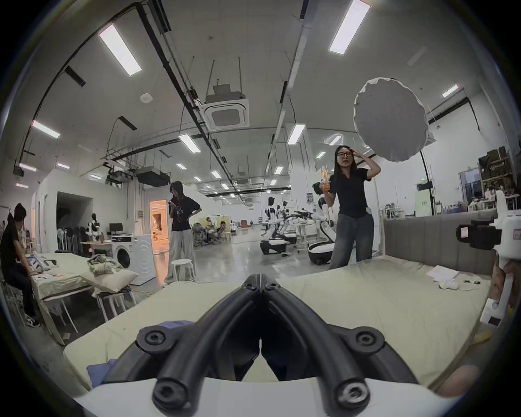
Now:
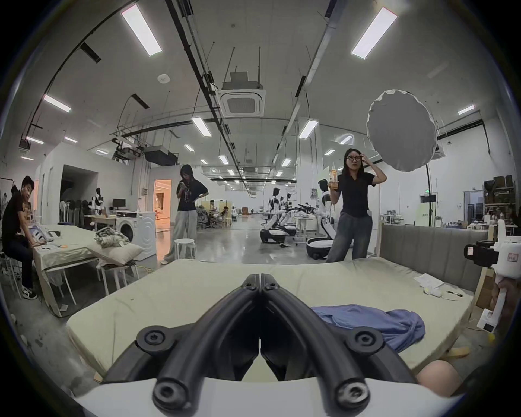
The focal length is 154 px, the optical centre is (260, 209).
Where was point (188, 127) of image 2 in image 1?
[177, 145]
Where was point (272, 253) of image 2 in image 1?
[274, 264]
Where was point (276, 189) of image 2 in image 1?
[271, 198]
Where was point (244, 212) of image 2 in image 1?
[243, 224]
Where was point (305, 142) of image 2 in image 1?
[295, 148]
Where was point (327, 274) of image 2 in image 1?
[332, 282]
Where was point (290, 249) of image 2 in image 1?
[292, 257]
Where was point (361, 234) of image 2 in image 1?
[362, 235]
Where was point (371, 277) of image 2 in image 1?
[379, 280]
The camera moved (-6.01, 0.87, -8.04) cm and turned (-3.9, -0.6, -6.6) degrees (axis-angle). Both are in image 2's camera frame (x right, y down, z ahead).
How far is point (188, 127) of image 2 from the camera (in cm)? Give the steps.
In image 1: (177, 145)
Lens distortion: too large to triangulate
Depth ≈ 663.5 cm
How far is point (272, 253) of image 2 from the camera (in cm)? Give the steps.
In image 1: (274, 264)
Lens distortion: small
Without the rotation = (274, 264) rotated by (3.9, 0.6, 6.6) degrees = (270, 254)
Parallax in x = 270 − 272 = -2 px, too small to triangulate
Depth ≈ 336.1 cm
